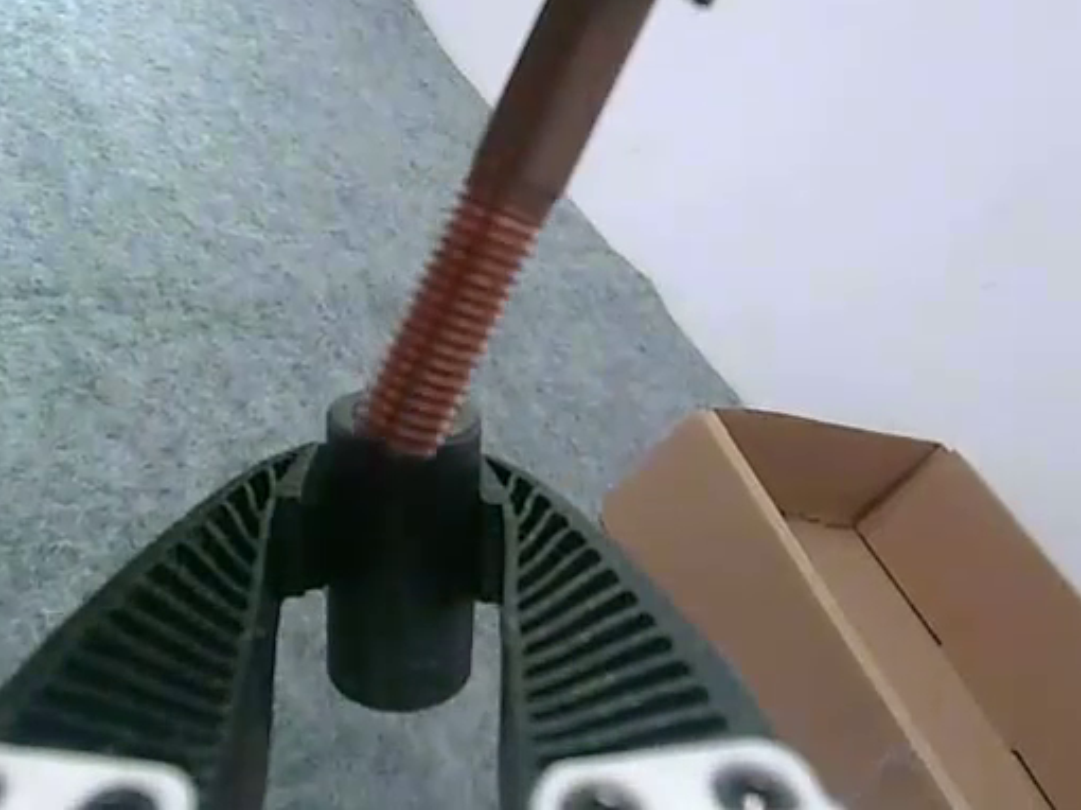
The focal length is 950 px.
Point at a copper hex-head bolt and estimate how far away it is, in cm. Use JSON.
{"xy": [594, 13], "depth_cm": 9.3}
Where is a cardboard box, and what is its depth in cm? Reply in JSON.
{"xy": [906, 639], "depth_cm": 43.5}
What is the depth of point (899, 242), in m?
0.477
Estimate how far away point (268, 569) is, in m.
0.104
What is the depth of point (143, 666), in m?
0.087
